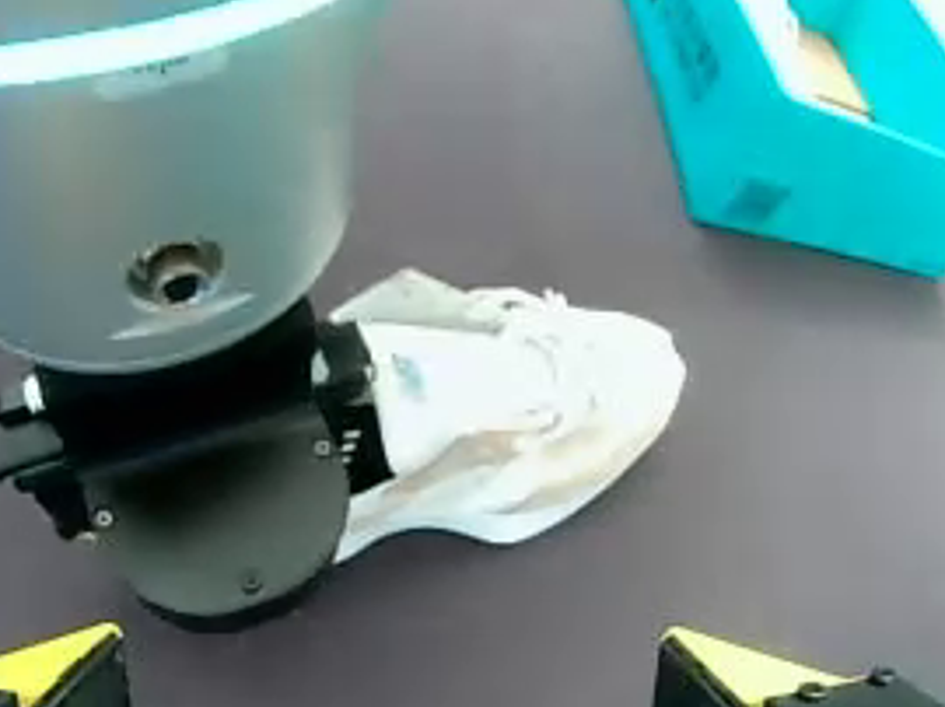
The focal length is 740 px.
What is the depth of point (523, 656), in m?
0.363
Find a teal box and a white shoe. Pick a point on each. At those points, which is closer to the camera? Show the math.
Teal box: pixel (908, 187), depth: about 45.7 cm
White shoe: pixel (519, 404), depth: about 33.4 cm
Depths: 33.4 < 45.7
Closer: white shoe
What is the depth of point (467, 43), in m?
0.577
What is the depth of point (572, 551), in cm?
39.4
